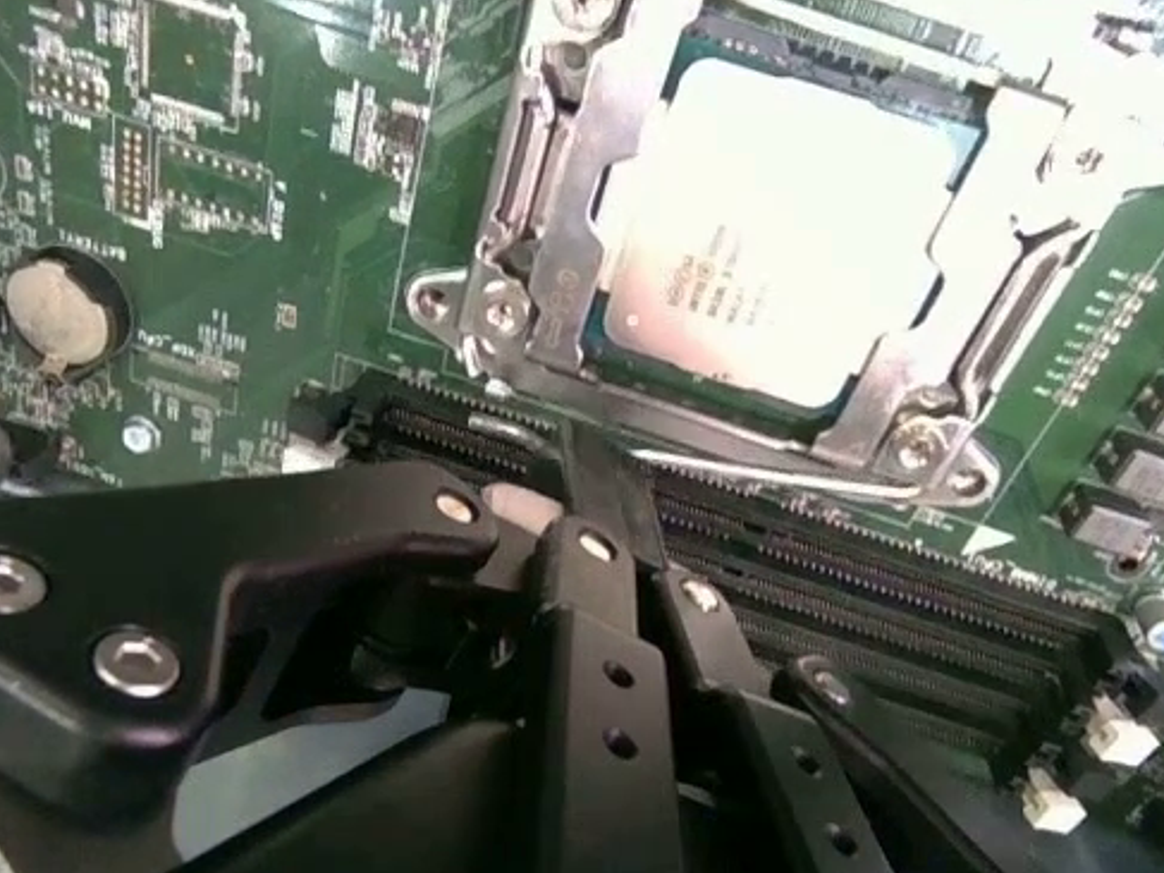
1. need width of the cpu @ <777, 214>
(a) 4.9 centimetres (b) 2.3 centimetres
(a) 4.9 centimetres
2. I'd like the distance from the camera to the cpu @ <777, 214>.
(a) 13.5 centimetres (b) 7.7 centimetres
(a) 13.5 centimetres
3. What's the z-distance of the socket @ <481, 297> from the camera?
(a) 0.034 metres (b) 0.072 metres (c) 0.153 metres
(c) 0.153 metres
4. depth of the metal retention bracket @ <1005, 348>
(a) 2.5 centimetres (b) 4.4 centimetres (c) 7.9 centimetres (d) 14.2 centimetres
(d) 14.2 centimetres
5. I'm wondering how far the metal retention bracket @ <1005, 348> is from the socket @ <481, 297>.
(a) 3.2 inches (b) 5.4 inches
(a) 3.2 inches
